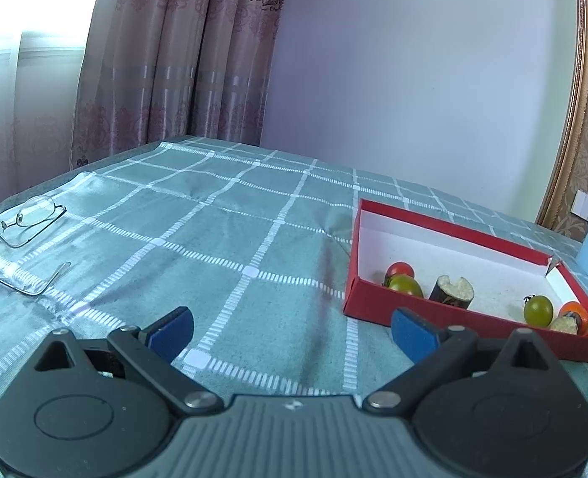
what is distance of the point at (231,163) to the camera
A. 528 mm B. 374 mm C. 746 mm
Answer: A
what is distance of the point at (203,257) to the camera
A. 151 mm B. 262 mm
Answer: B
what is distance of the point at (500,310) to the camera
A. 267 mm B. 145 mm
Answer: A
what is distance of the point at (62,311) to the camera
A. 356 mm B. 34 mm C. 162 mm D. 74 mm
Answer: C
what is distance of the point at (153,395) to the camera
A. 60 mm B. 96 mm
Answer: A
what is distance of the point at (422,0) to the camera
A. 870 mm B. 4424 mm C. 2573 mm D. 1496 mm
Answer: A
